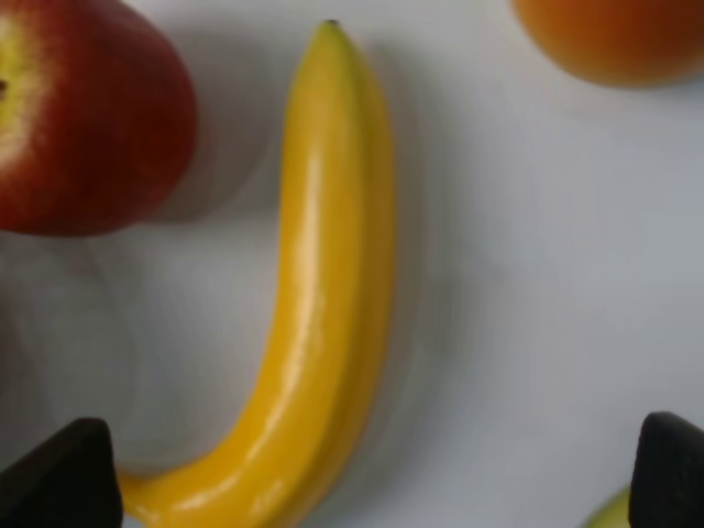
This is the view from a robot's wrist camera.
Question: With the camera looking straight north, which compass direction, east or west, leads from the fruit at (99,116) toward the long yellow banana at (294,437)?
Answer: east

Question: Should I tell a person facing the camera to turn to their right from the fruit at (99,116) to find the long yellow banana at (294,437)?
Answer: no

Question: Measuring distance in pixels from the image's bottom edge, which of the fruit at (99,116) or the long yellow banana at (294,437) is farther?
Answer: the fruit

